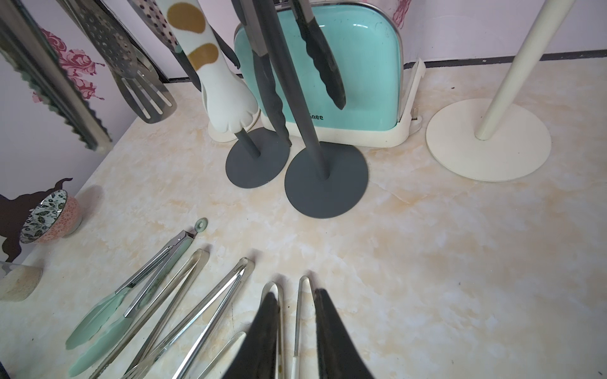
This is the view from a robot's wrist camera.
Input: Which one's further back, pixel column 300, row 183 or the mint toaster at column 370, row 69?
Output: pixel column 300, row 183
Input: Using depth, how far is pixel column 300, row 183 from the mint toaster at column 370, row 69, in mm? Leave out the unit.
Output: 188
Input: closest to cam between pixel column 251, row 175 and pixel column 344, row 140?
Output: pixel column 344, row 140
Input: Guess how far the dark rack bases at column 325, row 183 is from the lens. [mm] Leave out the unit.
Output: 349
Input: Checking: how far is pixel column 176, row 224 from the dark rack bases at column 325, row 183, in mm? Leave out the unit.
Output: 293
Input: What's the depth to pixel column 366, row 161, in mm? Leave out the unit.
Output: 349
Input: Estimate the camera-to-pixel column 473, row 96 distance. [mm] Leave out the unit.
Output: 343
